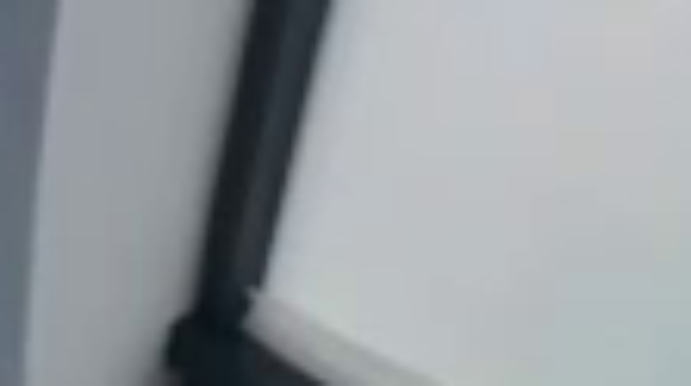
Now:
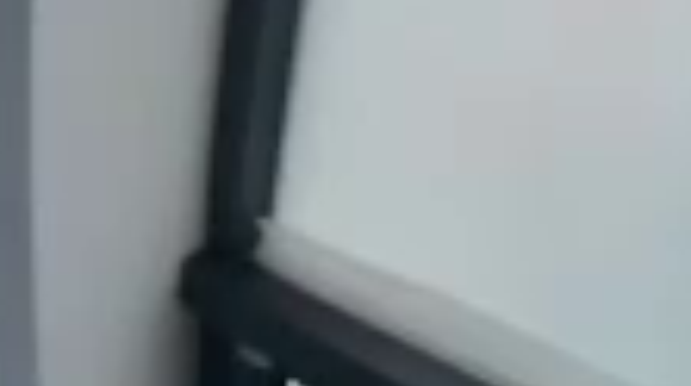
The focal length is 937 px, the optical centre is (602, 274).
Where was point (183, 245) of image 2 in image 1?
[174, 310]
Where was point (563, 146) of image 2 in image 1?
[554, 246]
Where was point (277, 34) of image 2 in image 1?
[283, 113]
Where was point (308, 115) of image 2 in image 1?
[306, 193]
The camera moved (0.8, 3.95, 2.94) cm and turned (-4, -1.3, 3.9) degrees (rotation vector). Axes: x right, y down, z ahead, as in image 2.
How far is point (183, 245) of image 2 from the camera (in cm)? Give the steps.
Same point in image 1: (174, 310)
Lens distortion: too large to triangulate
Depth ≈ 118.2 cm
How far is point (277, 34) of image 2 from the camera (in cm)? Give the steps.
Same point in image 1: (283, 113)
Lens distortion: too large to triangulate
Depth ≈ 107.8 cm
